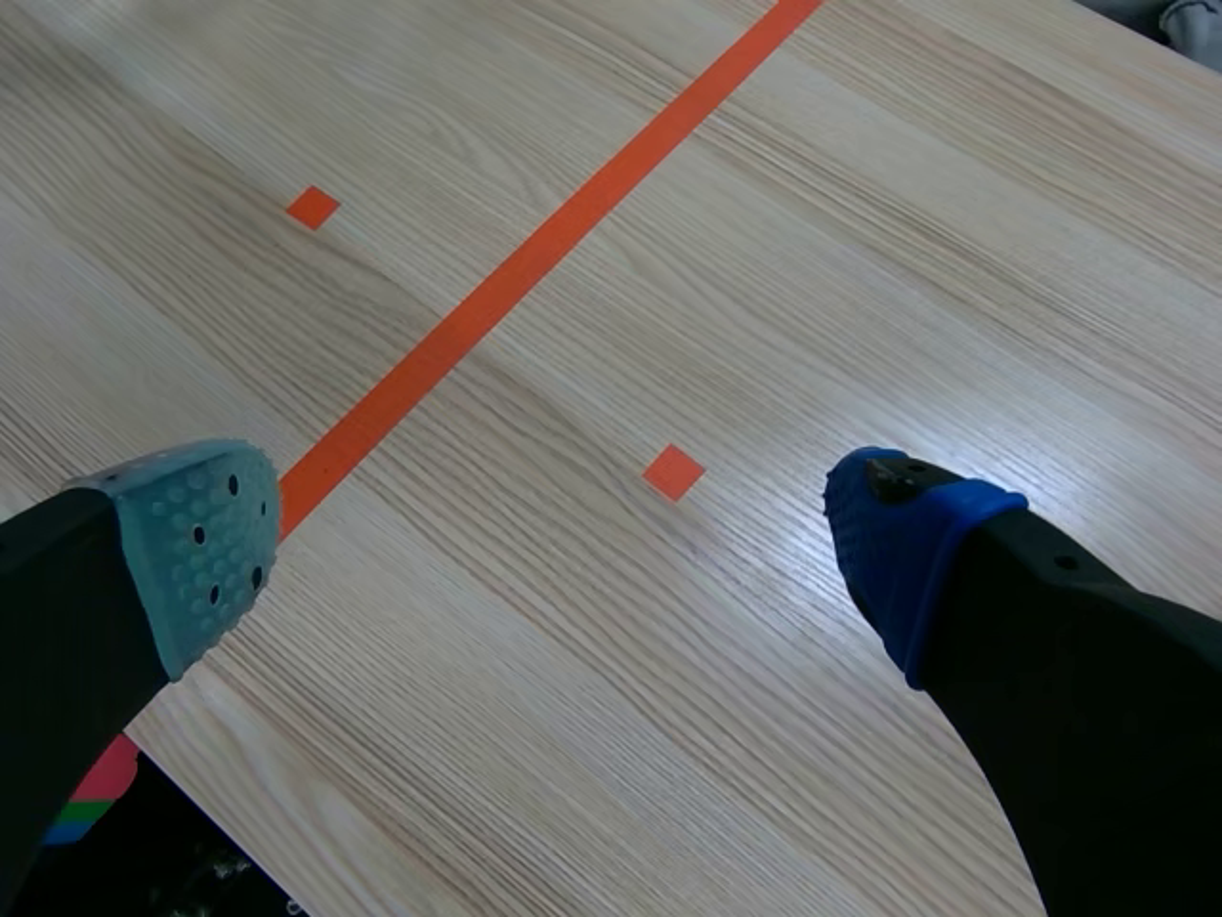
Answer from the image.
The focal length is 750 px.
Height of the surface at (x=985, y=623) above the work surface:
220 mm
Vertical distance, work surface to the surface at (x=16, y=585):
228 mm
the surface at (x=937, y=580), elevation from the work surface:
216 mm
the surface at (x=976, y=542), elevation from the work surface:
222 mm
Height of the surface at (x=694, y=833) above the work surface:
0 mm
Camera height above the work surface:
304 mm
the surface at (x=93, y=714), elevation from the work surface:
213 mm
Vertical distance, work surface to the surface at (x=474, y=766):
0 mm
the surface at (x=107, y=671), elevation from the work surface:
212 mm
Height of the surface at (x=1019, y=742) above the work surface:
220 mm
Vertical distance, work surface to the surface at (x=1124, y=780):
235 mm
